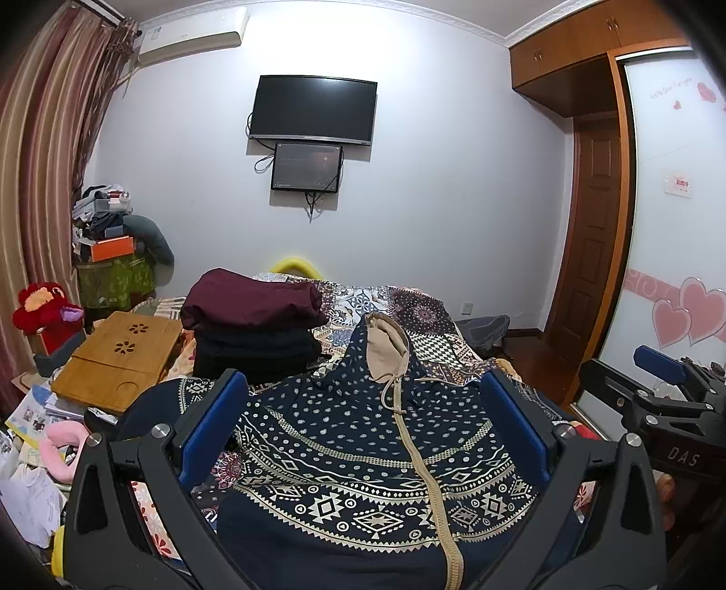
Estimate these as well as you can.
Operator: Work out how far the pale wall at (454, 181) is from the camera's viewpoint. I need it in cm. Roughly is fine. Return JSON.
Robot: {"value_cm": 170}
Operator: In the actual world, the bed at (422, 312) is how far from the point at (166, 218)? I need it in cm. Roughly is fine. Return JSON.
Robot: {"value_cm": 169}
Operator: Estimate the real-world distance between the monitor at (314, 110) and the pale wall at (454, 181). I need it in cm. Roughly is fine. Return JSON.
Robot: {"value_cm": 102}
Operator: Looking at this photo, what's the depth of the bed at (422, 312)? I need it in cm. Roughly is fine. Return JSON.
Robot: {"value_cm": 103}
